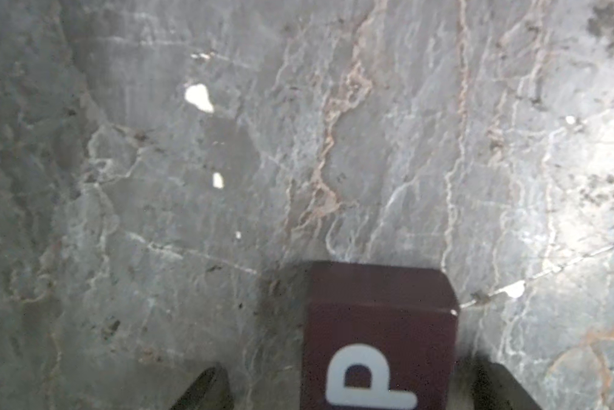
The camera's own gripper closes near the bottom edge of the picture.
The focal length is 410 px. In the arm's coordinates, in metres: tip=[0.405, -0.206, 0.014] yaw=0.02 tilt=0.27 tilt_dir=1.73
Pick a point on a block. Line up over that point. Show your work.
Block: at (381, 313)
Where the gripper would land: (351, 394)
Gap right in the picture ≈ 0.007 m
Gap up in the picture ≈ 0.028 m
Picture right, in the arm's axes = (cos(yaw), sin(yaw)) = (cos(0.02), sin(0.02)) = (1.000, 0.020)
Picture up, in the arm's axes = (-sin(yaw), cos(yaw)) = (-0.020, 1.000)
Move = gap right · picture right + gap up · picture up = 0.007 · (1.000, 0.020) + 0.028 · (-0.020, 1.000) = (0.006, 0.028) m
Target = tip + move = (0.405, -0.206) + (0.006, 0.028) = (0.411, -0.178) m
Distance to move = √(0.006² + 0.028²) = 0.029 m
Lined up to begin with (within 0.02 m)? 0.029 ≥ 0.02, so no
